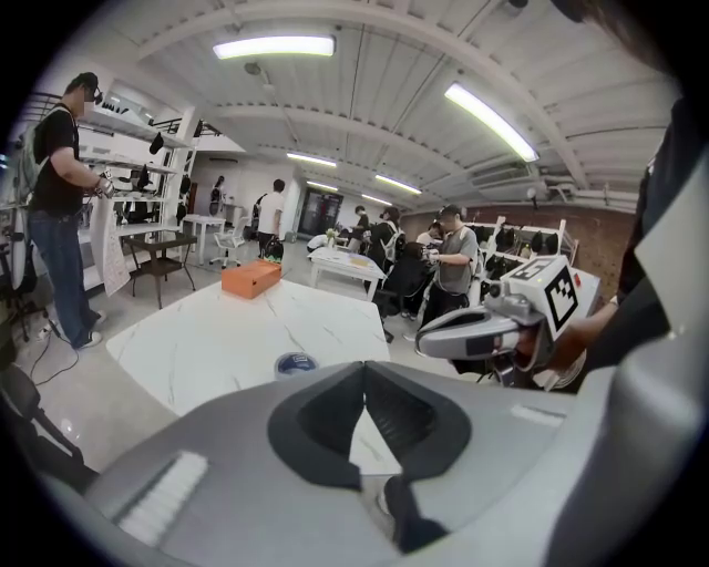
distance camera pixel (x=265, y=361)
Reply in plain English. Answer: Maybe 34 centimeters.
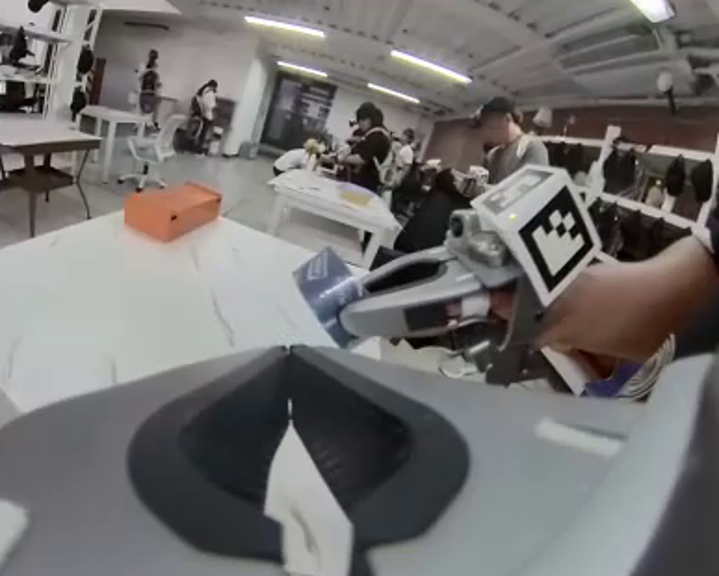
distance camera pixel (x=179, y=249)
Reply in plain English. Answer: Maybe 54 centimeters.
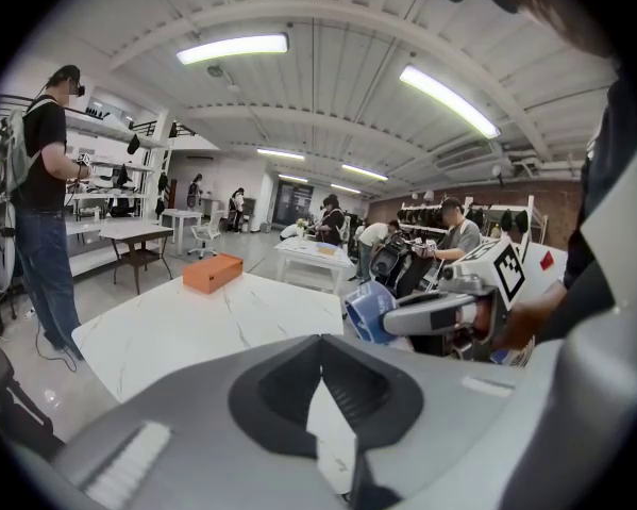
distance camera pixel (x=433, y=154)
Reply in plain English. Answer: Maybe 240 centimeters.
